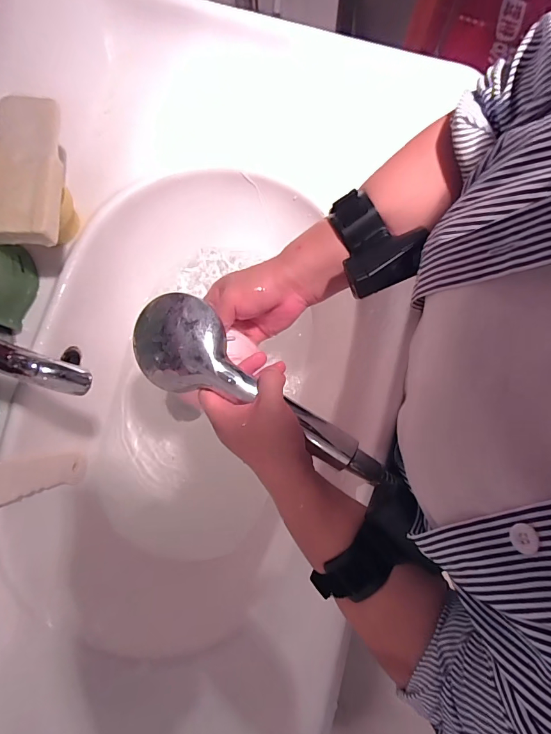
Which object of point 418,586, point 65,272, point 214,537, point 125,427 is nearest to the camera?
point 418,586

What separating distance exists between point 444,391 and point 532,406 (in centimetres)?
4.6

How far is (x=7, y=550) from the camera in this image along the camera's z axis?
0.398 meters

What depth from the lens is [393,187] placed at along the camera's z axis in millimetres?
317

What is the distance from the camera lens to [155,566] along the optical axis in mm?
448

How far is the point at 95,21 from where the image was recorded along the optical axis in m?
0.458

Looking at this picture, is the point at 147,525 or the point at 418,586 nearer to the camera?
the point at 418,586

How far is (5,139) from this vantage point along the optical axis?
14.94 inches

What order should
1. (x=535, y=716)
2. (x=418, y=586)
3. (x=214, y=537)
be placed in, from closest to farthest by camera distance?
(x=535, y=716), (x=418, y=586), (x=214, y=537)

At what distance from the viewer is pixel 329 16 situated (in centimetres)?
134.3

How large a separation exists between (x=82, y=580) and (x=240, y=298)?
13.65 inches

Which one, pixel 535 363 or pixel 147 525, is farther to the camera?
pixel 147 525

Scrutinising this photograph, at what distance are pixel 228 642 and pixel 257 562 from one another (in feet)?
0.265

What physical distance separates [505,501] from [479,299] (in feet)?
0.319

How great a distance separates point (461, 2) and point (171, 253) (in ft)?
5.569

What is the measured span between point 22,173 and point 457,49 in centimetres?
175.6

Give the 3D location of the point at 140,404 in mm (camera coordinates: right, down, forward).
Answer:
(-181, 56, 534)

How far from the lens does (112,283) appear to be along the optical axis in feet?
1.598

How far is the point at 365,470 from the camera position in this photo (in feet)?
1.090

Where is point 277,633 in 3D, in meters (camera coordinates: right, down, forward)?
(0.003, 0.263, 0.363)

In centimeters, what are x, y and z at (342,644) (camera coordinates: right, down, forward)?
(6.0, 25.0, 32.8)

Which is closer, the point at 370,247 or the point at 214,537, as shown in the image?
the point at 370,247

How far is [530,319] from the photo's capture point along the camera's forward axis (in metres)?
0.173
